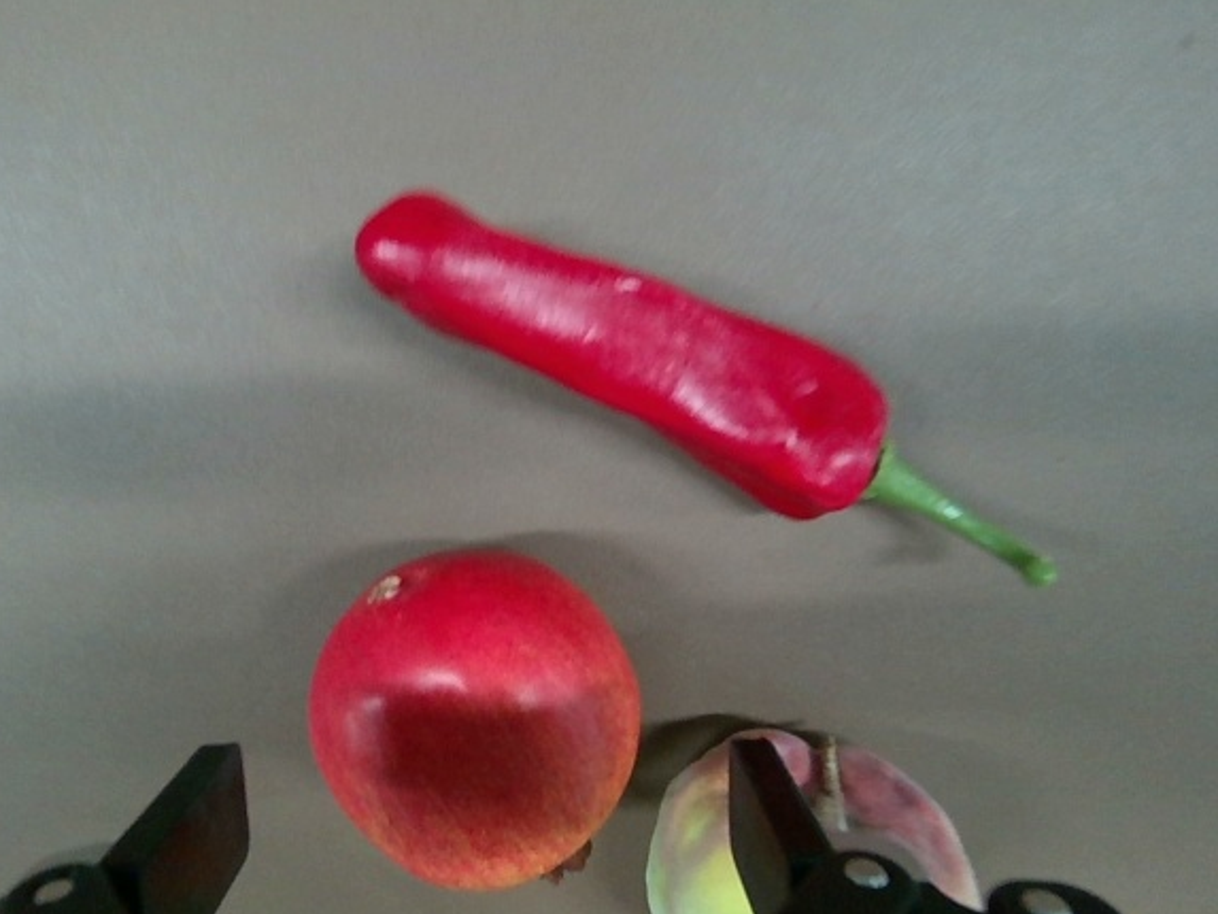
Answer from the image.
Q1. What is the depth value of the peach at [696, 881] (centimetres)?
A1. 18.8 centimetres

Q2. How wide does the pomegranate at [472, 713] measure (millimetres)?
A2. 73 millimetres

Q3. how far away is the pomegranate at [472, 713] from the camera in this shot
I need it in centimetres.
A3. 16.6 centimetres

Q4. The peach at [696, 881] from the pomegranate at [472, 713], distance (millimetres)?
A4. 70 millimetres

